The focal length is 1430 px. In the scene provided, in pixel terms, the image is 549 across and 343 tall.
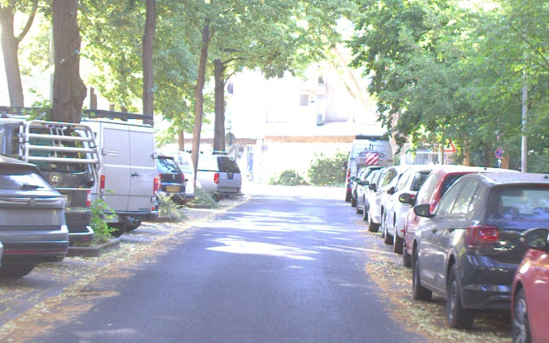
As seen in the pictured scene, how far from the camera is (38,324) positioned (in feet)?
42.6

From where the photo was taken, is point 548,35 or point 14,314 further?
point 548,35

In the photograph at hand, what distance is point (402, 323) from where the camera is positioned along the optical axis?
44.3 feet

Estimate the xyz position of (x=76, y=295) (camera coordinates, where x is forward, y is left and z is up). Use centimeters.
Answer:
(1619, 225, -140)

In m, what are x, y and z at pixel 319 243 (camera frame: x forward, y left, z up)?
(25.77, -0.81, -1.29)

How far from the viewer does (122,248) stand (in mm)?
22814

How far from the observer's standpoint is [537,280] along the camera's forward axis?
1033cm

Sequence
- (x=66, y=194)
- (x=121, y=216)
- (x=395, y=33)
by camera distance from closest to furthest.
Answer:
1. (x=66, y=194)
2. (x=121, y=216)
3. (x=395, y=33)

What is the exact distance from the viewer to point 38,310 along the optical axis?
553 inches

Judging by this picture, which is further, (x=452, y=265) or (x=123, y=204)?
(x=123, y=204)

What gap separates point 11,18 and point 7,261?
30647 mm

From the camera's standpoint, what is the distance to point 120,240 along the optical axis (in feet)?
75.2

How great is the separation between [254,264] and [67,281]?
384 cm

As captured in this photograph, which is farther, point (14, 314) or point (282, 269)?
point (282, 269)

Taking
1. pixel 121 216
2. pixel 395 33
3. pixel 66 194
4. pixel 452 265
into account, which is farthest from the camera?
pixel 395 33

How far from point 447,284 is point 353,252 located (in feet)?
30.9

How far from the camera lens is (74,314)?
1386 cm

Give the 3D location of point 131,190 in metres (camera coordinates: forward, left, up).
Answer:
(25.14, 2.52, -0.33)

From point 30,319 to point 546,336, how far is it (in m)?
5.40

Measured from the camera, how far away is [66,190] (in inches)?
672

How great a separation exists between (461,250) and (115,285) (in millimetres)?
5475

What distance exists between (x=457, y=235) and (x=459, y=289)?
0.52 meters

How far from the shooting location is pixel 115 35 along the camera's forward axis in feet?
165
